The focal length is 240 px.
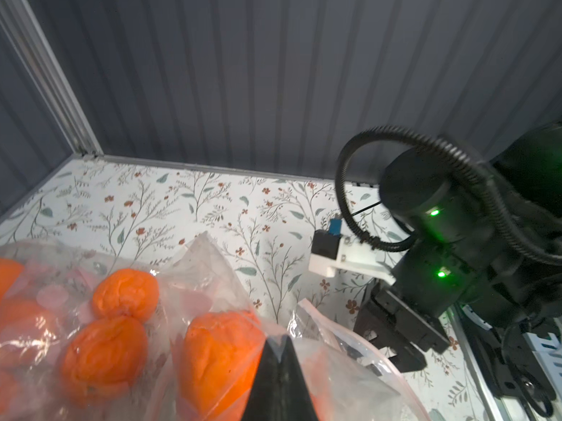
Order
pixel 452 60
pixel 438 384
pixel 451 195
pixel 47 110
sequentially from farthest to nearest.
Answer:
pixel 47 110, pixel 452 60, pixel 438 384, pixel 451 195

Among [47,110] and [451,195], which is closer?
[451,195]

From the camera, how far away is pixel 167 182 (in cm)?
48.4

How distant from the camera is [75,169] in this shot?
0.489 metres

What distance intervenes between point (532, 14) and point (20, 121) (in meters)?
0.879

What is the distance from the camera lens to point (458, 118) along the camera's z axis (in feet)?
1.607

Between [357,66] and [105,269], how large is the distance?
516mm

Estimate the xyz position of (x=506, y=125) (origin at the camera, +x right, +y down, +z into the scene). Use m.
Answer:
(0.456, -0.161, 0.497)

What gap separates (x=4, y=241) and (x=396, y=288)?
1.825ft

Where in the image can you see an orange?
(220, 364)

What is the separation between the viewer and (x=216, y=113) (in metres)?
0.508

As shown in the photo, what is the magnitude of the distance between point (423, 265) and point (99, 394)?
0.317 meters

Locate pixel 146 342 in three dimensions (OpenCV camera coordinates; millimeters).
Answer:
(-144, 132, 254)

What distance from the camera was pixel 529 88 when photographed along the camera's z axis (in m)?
0.449

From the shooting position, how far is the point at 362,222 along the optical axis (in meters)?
0.449

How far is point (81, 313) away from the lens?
0.271 metres

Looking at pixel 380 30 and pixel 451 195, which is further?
pixel 380 30

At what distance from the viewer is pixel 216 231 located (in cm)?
41.1
